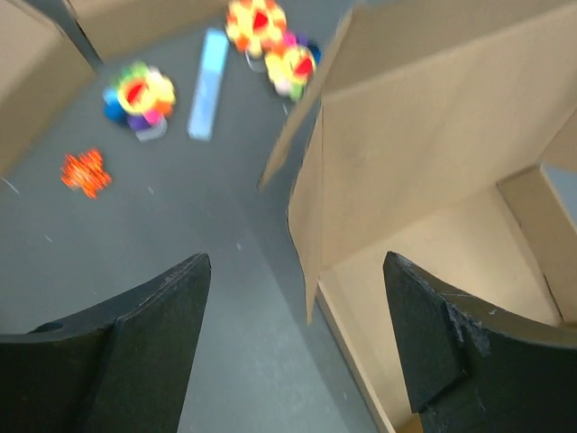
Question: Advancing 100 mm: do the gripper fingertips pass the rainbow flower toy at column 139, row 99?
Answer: no

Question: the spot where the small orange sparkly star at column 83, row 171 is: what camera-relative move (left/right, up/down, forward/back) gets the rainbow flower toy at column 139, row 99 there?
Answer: left by 52 mm, down by 74 mm, back by 9 mm

